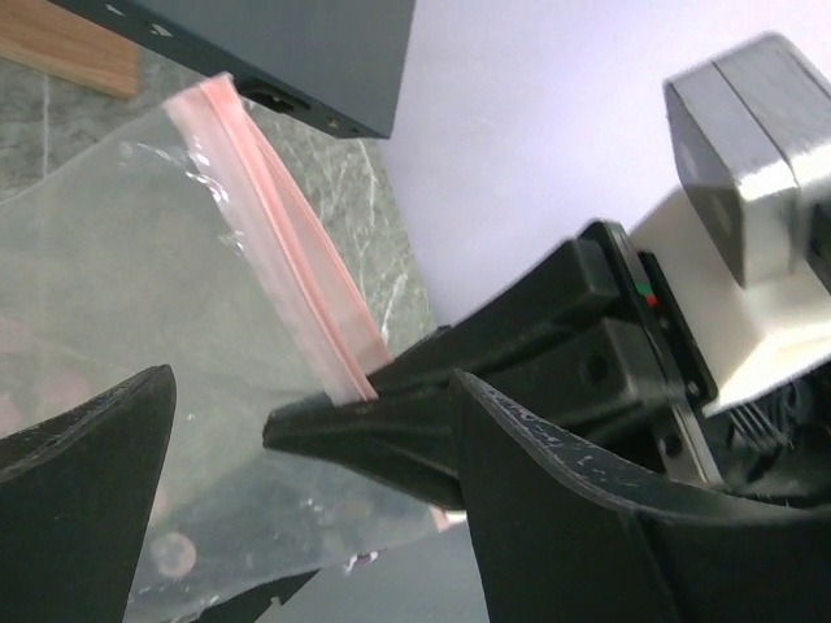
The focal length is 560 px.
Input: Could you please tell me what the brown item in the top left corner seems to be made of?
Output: It seems to be made of wood.
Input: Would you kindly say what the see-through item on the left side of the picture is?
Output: A clear zip bag
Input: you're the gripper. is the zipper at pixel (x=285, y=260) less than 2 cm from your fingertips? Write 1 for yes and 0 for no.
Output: 0
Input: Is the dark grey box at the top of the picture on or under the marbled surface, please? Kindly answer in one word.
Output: On
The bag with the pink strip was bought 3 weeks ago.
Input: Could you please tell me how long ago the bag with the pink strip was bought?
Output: 3 weeks ago
